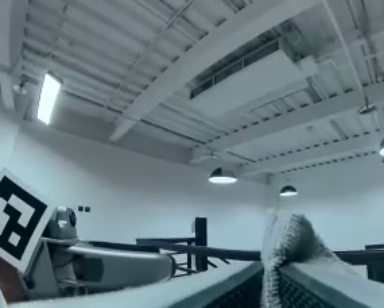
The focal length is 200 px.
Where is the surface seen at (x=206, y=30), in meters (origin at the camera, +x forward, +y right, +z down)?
(1.951, 0.077, -1.245)

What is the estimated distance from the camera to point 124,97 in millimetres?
3299

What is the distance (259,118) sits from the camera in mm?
3412

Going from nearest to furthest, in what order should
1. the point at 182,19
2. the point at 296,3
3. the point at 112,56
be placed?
the point at 296,3, the point at 182,19, the point at 112,56

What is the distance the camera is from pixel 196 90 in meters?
2.60

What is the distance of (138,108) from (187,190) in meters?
2.45

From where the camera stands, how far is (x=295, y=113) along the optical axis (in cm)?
293.8

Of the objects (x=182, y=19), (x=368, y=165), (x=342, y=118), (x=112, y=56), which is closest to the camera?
(x=182, y=19)

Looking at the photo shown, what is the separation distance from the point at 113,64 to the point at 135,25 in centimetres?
72.4

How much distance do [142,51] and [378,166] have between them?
5.91 meters

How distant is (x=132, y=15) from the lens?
74.80 inches

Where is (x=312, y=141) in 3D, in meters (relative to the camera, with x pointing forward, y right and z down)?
(4.029, 2.690, -0.316)

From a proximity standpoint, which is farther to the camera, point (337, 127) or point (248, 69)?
point (337, 127)

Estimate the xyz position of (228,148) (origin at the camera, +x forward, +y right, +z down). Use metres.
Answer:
(4.055, 0.708, -0.122)

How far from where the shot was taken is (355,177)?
4394mm

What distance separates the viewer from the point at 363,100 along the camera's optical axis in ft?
6.78

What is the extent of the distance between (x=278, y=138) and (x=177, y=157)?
2322 millimetres

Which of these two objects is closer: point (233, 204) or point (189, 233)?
point (189, 233)

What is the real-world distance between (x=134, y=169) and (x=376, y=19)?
4501mm

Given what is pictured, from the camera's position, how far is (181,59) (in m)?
2.29

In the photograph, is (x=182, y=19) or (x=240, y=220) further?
(x=240, y=220)

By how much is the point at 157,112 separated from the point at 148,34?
1.61 meters

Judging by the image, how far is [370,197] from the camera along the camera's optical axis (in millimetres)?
3960
